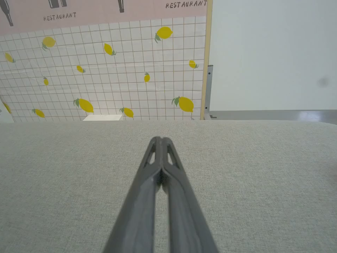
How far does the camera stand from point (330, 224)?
21.2cm

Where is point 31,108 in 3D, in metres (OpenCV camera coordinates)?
(-0.879, -0.114, 1.045)

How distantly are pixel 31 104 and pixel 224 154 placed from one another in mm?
1211

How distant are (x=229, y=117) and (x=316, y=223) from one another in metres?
1.00

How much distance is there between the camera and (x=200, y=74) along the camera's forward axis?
879 mm

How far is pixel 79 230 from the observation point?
21.0cm

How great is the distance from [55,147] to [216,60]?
925 millimetres

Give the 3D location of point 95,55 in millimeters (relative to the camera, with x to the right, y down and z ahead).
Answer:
(-371, -363, 856)

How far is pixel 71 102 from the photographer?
100.1cm

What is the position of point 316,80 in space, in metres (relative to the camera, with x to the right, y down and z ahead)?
(0.842, -0.263, 1.022)

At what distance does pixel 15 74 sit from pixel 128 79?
0.68 metres

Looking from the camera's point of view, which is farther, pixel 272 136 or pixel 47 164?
pixel 272 136

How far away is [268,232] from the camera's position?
20.6cm

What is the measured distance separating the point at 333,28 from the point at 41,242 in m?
1.36

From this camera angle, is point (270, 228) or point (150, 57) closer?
point (270, 228)

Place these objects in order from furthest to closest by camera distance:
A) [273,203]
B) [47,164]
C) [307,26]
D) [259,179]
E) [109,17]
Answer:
1. [307,26]
2. [109,17]
3. [47,164]
4. [259,179]
5. [273,203]

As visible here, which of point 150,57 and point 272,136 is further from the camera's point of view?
point 150,57

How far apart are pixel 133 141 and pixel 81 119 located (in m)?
0.83

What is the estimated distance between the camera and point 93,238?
202 millimetres

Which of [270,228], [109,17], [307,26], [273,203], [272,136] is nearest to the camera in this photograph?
[270,228]

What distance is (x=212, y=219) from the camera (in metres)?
0.22

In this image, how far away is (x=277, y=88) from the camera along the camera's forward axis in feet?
3.48

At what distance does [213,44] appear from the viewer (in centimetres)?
96.0
